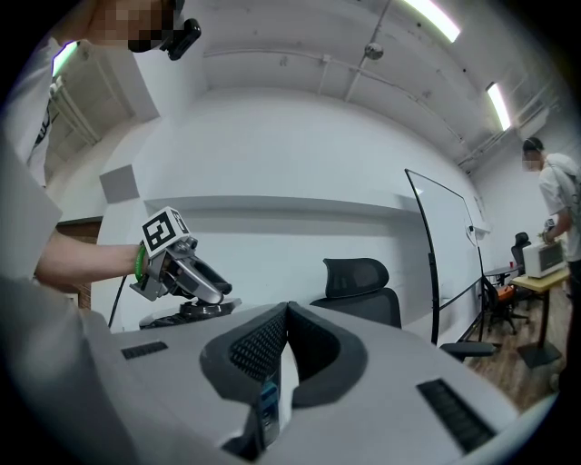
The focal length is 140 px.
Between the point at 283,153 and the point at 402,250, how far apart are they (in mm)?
1081

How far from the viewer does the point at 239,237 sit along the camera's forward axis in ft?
2.409

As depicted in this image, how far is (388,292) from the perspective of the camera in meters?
0.539

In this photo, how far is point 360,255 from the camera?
2.634 ft

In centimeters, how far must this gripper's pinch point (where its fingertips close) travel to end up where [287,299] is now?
63.7

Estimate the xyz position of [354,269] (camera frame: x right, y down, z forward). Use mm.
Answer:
(258, 136, 509)

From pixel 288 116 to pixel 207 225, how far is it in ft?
3.356

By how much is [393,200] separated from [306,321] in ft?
3.368

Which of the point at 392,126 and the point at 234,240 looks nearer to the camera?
the point at 234,240

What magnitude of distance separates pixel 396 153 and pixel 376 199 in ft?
2.467

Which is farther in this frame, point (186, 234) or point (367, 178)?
point (367, 178)

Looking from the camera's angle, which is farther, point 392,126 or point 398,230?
point 392,126

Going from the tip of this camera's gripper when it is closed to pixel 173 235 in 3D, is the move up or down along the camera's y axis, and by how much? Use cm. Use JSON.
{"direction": "up", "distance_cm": 5.2}

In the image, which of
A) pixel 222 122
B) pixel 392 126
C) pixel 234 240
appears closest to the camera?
pixel 234 240

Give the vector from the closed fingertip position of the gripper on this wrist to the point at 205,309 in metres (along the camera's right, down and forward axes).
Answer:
(-0.127, 0.064, 0.075)

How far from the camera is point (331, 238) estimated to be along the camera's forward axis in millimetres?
808

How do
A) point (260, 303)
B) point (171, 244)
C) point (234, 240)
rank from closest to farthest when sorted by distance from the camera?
point (171, 244) → point (260, 303) → point (234, 240)

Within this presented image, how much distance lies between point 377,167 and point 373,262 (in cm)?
74.9

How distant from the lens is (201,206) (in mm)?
702

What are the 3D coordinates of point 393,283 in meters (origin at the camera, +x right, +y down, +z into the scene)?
(0.708, 0.333, 0.777)

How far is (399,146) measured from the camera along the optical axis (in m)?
1.060

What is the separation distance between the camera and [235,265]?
2.264 ft

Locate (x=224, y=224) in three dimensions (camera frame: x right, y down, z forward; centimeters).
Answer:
(-37.5, -6.0, 74.2)

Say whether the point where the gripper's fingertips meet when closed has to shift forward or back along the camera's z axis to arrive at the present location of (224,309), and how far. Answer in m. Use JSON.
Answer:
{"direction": "forward", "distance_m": 0.090}

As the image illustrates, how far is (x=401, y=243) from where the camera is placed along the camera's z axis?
2.874ft

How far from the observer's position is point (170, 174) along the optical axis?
61.5cm

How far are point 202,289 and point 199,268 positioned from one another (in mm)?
78
